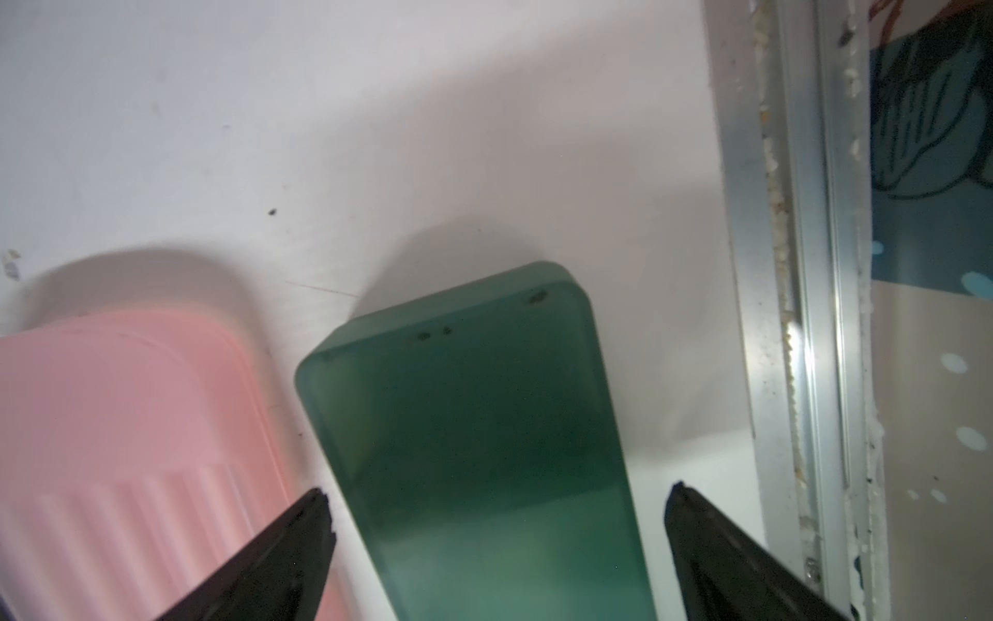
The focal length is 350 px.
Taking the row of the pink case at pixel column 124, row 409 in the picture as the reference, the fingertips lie below it.
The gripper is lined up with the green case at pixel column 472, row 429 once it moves 1cm left and 3cm up.
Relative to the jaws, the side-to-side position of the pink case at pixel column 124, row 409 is 10cm left.
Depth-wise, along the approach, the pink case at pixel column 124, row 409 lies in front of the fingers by 1cm.
